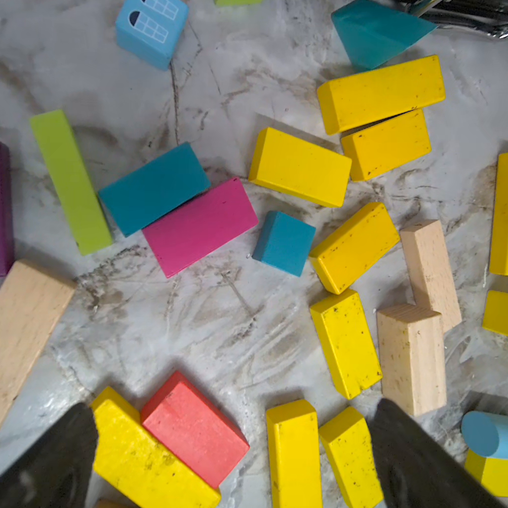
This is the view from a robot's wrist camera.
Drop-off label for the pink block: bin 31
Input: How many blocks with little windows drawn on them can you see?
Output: There is one, a light blue block near the top edge.
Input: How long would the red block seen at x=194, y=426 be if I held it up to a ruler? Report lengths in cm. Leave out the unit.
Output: 6.2
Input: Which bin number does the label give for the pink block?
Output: The label says the pink block goes in bin 31.
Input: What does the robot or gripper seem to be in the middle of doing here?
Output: It seems to be picking up or sorting colourful toy blocks scattered over a marbled surface.
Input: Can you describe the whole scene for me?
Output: Lots of toy blocks are scattered over a grey, marble-patterned surface, seen from above. Many are yellow, with others in teal, pink, green, red, blue, purple and plain wood. Dark, blurry gripper fingers show at the lower left and lower right.
